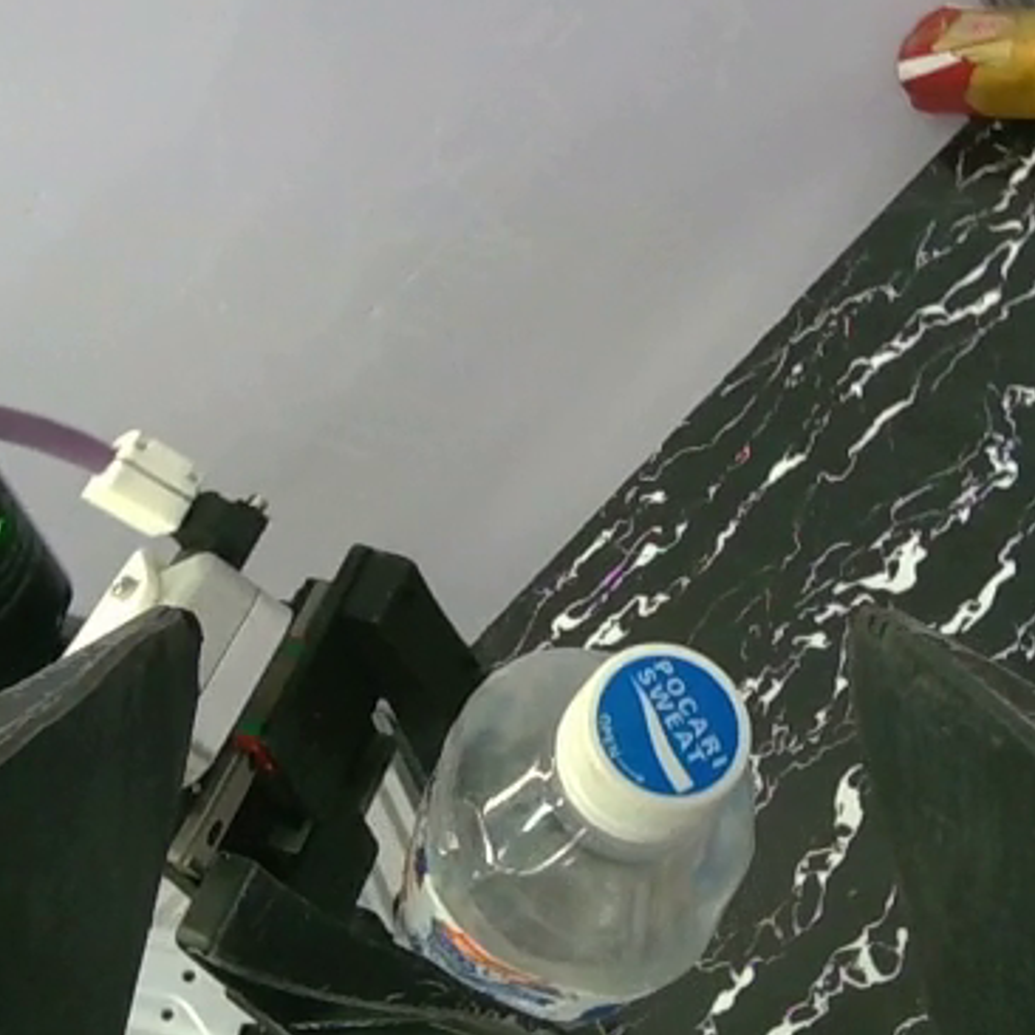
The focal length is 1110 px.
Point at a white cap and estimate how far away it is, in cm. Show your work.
Position in the image: (654, 739)
Endpoints: (581, 815), (723, 673)
Apparent size = √((723 - 581)² + (815 - 673)²) = 201 px
True size ≈ 3.4 cm
Depth = focal length · true size / apparent size = 1110 · 3.4 / 201 = 18.8 cm
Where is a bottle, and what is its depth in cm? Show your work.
Position in the image: (578, 855)
Endpoints: (442, 760), (735, 886)
Apparent size = √((735 - 442)² + (886 - 760)²) = 319 px
True size ≈ 6.3 cm
Depth = focal length · true size / apparent size = 1110 · 6.3 / 319 = 21.9 cm
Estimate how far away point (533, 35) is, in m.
0.702
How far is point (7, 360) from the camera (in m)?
0.666
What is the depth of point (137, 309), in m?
0.682
